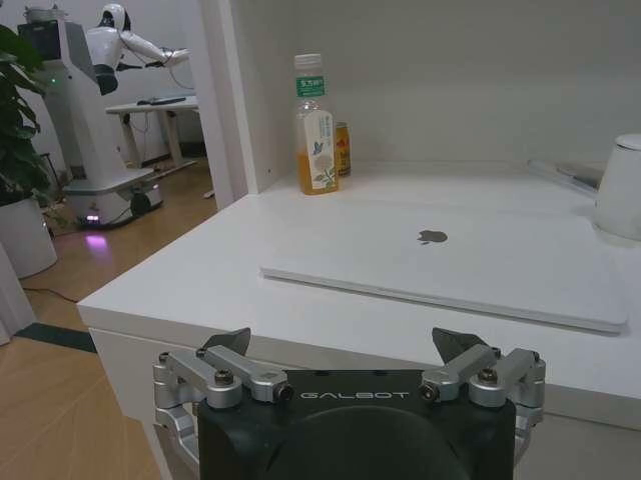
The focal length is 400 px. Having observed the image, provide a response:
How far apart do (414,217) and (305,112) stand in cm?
23.4

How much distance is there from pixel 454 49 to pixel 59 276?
2269 millimetres

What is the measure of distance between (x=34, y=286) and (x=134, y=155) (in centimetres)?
199.8

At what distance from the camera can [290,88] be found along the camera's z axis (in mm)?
744

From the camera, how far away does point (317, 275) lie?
367 millimetres

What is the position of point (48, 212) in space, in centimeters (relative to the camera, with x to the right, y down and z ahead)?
(-211.7, -25.8, 302.7)

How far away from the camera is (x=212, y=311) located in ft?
1.13

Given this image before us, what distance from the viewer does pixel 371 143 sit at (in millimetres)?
797

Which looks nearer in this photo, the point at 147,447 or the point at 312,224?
the point at 312,224

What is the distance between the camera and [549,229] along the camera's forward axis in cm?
41.8

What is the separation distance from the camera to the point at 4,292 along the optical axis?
1.61 metres

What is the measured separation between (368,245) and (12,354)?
1.76 metres

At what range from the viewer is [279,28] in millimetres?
682

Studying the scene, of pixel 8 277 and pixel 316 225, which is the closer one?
pixel 316 225

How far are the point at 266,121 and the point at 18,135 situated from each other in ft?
6.30

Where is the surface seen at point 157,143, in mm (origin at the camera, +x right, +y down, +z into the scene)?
(-1850, -1154, 4419)

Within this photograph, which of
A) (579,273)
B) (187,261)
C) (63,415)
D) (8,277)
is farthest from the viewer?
(8,277)

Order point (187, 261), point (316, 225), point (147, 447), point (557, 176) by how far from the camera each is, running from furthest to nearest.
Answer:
point (147, 447) > point (557, 176) > point (316, 225) > point (187, 261)

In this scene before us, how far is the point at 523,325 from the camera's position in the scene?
294mm

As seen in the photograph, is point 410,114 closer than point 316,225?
No

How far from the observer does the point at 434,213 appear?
1.575 feet

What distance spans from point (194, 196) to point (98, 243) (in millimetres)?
937

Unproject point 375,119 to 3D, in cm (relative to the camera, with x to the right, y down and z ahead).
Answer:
(10.4, -24.9, 77.5)
